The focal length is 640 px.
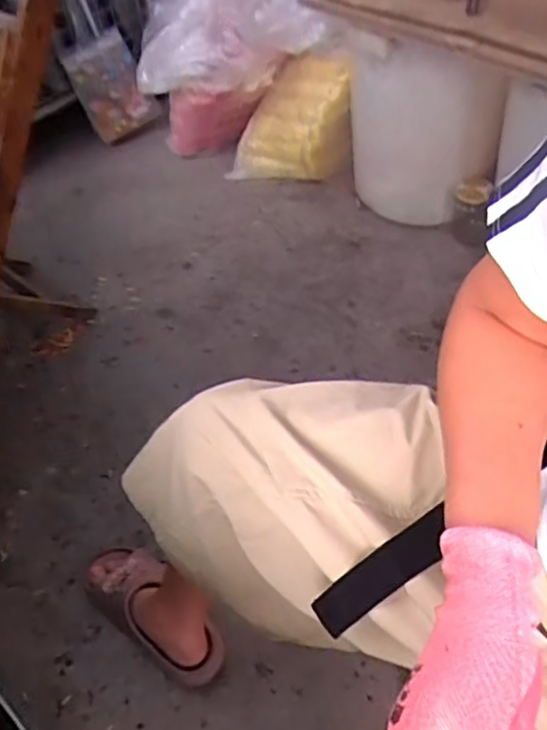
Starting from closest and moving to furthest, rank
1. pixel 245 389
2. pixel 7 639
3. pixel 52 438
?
pixel 245 389
pixel 7 639
pixel 52 438

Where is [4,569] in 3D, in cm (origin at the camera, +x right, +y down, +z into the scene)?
(-41.1, 31.3, 99.2)

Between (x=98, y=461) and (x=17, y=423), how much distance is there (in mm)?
206

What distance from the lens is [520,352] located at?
0.393 m

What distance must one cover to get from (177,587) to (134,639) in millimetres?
130

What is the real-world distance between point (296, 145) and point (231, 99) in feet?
0.553

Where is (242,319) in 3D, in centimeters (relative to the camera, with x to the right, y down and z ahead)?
(-6.1, -9.0, 128.2)

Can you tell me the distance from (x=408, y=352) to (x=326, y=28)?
67.1 cm

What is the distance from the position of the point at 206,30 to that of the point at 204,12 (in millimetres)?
33

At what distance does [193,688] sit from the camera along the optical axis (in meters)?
0.842

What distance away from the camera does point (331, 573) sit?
50.3 cm

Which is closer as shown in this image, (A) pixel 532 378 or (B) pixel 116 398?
(A) pixel 532 378

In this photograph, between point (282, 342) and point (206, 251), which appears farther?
point (206, 251)

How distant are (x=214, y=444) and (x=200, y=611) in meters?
0.355

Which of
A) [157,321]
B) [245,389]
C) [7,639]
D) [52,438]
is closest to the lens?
[245,389]

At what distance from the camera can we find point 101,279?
1347 millimetres

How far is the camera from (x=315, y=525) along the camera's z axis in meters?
0.522

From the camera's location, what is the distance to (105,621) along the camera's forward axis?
92.2 cm

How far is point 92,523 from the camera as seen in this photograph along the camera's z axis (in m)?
1.031

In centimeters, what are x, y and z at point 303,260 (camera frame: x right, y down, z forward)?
(6.1, -21.6, 131.7)

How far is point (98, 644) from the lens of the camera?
2.982 ft

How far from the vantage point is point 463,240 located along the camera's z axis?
1.303m

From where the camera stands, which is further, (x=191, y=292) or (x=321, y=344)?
(x=191, y=292)
